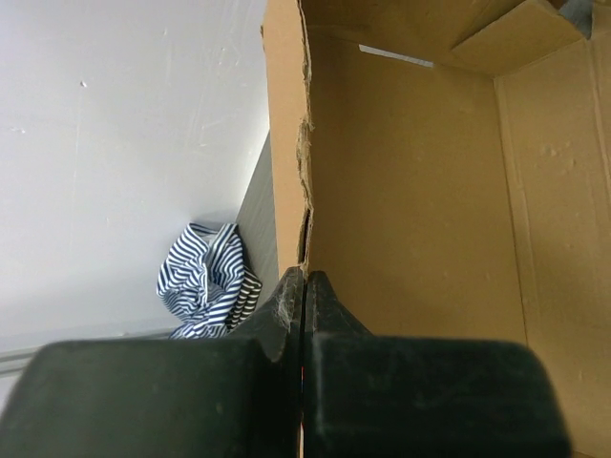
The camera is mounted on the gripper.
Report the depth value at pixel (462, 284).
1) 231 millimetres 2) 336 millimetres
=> 1
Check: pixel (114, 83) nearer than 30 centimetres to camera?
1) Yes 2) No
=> 2
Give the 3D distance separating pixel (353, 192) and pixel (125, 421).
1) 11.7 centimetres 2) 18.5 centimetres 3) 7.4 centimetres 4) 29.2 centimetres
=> 2
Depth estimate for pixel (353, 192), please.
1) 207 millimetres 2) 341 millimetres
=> 1
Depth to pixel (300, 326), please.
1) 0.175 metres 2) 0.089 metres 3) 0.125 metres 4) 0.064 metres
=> 2
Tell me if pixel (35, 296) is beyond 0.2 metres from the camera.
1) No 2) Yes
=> 2
